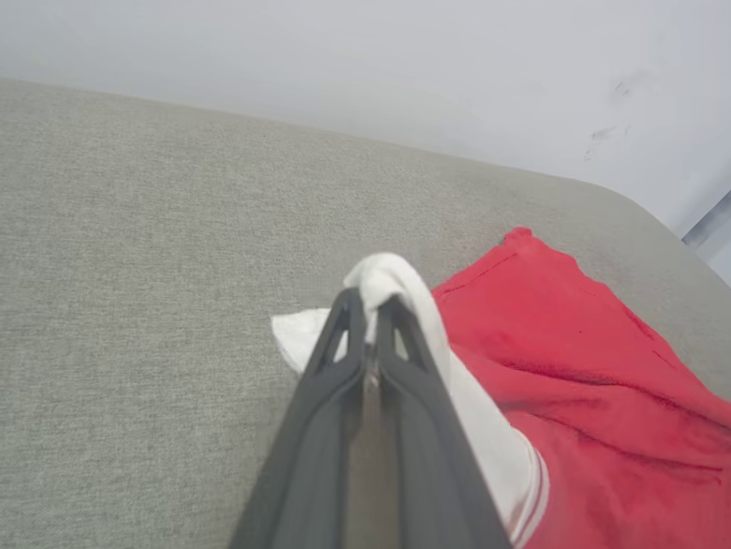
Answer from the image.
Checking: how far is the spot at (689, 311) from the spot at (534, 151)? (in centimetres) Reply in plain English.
Looks like 46.8 centimetres.

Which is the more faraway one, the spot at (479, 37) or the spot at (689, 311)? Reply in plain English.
Looks like the spot at (479, 37).

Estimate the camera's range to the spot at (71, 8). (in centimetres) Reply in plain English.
I'd say 51.4 centimetres.

